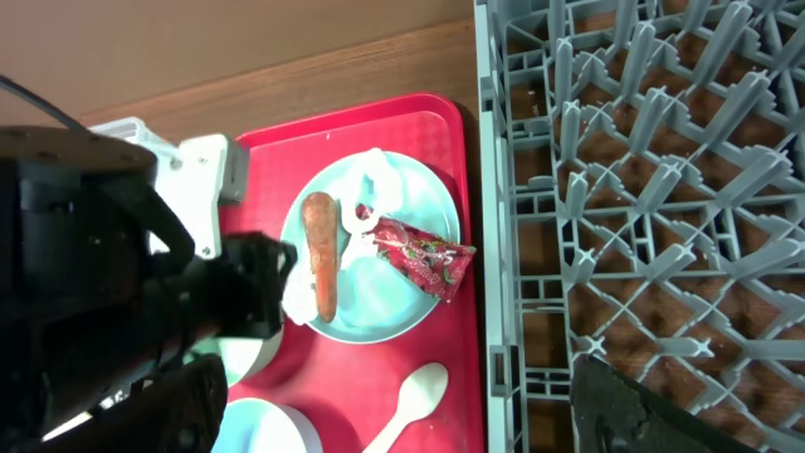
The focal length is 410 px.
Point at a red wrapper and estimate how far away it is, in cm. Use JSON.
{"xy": [432, 259], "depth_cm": 34.1}
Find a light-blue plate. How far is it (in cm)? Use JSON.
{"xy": [384, 306], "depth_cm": 37.7}
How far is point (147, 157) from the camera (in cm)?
17.3
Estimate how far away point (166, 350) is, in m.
0.202
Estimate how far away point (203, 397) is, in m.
0.083
